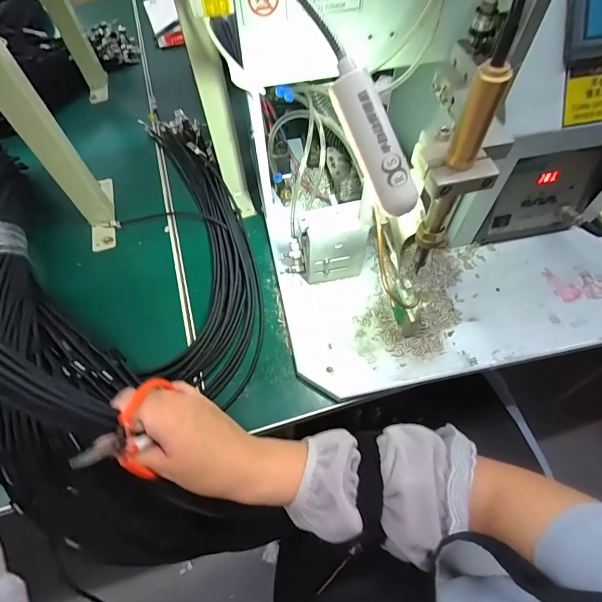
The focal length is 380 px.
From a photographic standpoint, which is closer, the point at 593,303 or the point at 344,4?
the point at 344,4

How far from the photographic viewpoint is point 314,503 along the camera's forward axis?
0.905 feet

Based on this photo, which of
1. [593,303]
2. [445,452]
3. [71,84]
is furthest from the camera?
[71,84]

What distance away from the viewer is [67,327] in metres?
0.403

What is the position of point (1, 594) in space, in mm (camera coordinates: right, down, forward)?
(-162, 159, 205)

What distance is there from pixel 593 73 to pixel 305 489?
0.411 m

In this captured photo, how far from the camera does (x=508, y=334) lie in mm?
395

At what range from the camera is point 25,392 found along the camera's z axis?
0.824ft

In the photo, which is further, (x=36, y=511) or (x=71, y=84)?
(x=71, y=84)

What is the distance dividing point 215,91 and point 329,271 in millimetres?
224

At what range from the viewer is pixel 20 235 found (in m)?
0.442

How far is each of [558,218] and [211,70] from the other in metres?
0.417

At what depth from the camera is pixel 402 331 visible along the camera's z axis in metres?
0.394

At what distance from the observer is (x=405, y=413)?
592 mm

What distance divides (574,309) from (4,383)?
514 mm

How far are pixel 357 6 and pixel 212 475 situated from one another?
382 mm

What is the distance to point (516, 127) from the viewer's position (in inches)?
15.04

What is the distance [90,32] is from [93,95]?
0.400ft

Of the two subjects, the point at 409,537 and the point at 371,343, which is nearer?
the point at 409,537

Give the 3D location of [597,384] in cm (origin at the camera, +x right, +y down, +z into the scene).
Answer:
(67.0, 18.9, 85.7)

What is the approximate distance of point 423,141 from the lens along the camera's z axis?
25.4 cm

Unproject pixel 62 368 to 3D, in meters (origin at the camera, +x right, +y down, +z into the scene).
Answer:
(-0.229, 0.065, 0.365)

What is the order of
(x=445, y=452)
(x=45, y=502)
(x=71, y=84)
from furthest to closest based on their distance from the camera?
1. (x=71, y=84)
2. (x=45, y=502)
3. (x=445, y=452)
